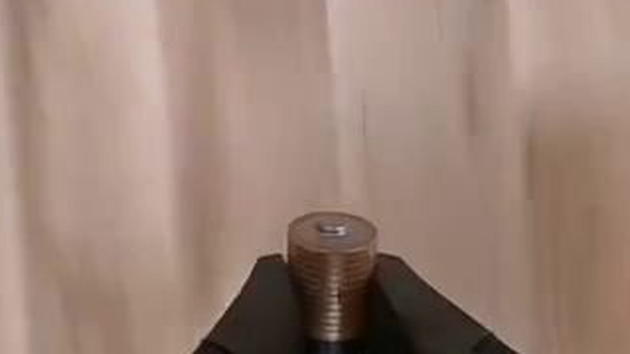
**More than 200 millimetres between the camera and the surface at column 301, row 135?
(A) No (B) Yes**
(A) No

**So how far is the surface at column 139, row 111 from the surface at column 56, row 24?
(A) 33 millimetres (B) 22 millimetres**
(A) 33 millimetres

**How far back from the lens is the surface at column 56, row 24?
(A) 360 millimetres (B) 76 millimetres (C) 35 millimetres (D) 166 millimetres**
(D) 166 millimetres

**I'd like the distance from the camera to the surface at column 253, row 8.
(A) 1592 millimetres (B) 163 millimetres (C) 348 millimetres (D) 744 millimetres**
(B) 163 millimetres

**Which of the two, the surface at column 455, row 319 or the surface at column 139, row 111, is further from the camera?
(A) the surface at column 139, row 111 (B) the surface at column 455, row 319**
(A) the surface at column 139, row 111

